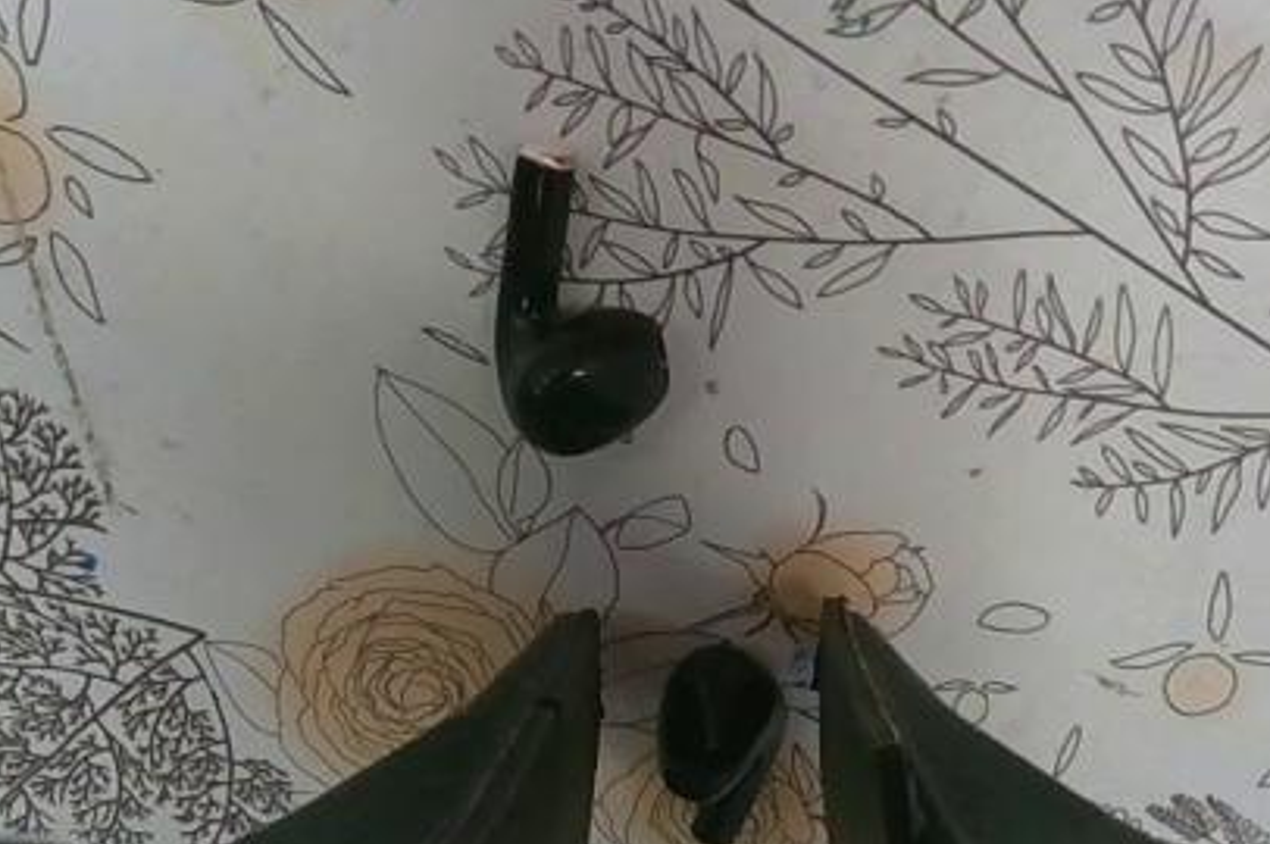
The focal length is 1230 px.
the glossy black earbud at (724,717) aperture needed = 1.6 centimeters
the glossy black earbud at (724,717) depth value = 15.2 centimeters
